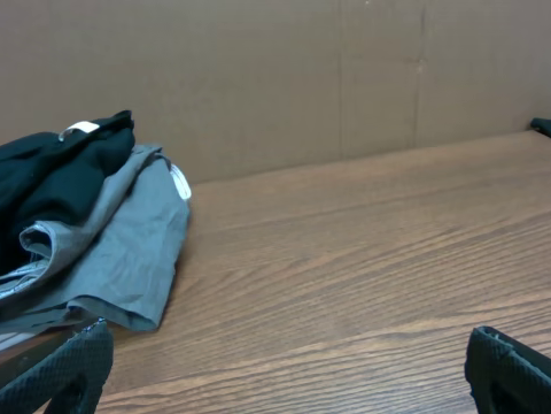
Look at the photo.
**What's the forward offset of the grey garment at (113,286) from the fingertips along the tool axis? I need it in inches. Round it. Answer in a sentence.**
The approach-axis offset between the TCP and the grey garment at (113,286) is 7 in.

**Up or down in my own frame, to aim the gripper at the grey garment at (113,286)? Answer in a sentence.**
In the tool frame, pointing straight at the grey garment at (113,286) requires the gripper to move down.

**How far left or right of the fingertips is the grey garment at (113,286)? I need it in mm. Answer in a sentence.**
Laterally, the grey garment at (113,286) lies away from the gripper tips by 148 mm to the left.

